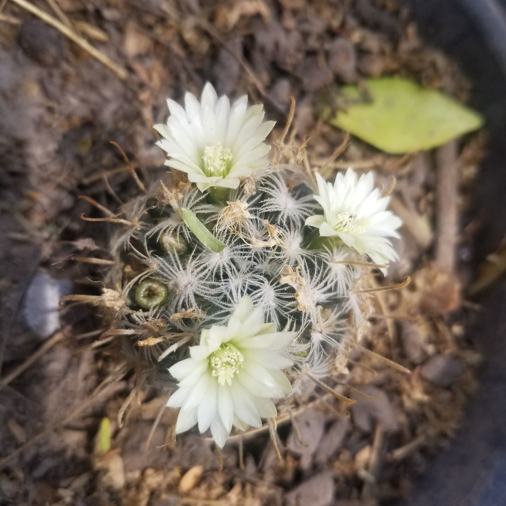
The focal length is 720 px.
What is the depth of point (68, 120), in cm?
13.5
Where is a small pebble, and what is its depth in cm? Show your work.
Position in the image: (44, 303)
Edge pixels: (38, 335), (48, 274)
Span in the image = √((48 − 38)² + (335 − 274)²) = 62 px
True span ≈ 1.1 cm
Distance from the camera = focal length × true span / span in the image = 720 × 1.1 / 62 = 12.8 cm
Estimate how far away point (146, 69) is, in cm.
14.1
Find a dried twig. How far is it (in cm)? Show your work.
Position in the image: (446, 205)
Edge pixels: (446, 271), (448, 142)
Span in the image = √((448 − 446)² + (271 − 142)²) = 129 px
True span ≈ 2.7 cm
Distance from the camera = focal length × true span / span in the image = 720 × 2.7 / 129 = 15.1 cm
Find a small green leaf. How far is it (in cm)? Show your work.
Position in the image: (404, 117)
Edge pixels: (339, 110), (482, 123)
Span in the image = √((482 − 339)² + (123 − 110)²) = 144 px
True span ≈ 2.9 cm
Distance from the camera = focal length × true span / span in the image = 720 × 2.9 / 144 = 14.5 cm
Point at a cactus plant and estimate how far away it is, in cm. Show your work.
Position in the image: (242, 267)
Edge pixels: (221, 444), (244, 97)
Span in the image = √((244 − 221)² + (444 − 97)²) = 348 px
True span ≈ 5.0 cm
Distance from the camera = focal length × true span / span in the image = 720 × 5.0 / 348 = 10.3 cm
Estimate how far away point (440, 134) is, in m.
0.147
